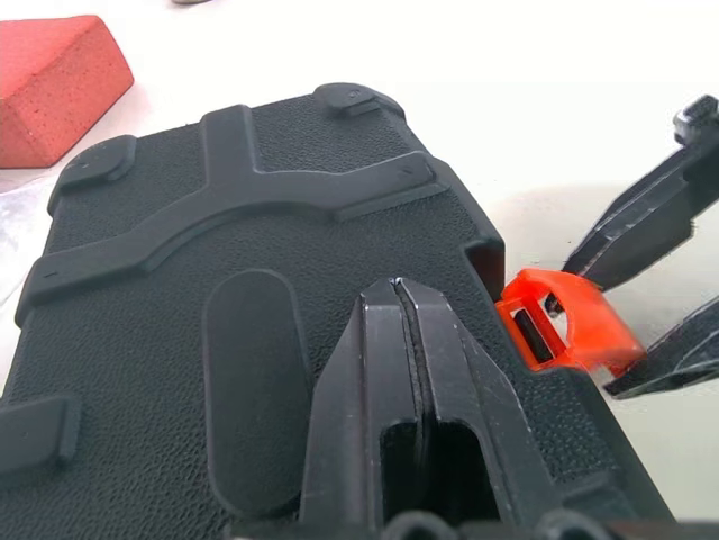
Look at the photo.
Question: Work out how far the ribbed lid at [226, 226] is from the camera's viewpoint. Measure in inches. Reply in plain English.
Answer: It's 5.1 in away.

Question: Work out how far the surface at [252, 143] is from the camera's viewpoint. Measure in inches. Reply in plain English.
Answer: It's 6.0 in away.

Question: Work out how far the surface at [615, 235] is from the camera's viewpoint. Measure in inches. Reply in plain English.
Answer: It's 5.2 in away.

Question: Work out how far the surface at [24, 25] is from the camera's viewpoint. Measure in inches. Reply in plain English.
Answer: It's 11.7 in away.

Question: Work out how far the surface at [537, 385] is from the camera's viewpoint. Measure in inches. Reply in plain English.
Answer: It's 3.5 in away.

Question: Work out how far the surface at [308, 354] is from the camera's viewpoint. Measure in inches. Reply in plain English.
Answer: It's 3.8 in away.

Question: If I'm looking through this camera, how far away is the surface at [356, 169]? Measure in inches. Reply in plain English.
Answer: Roughly 5.4 in.

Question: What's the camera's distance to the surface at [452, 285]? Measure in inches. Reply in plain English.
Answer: That's 4.3 in.

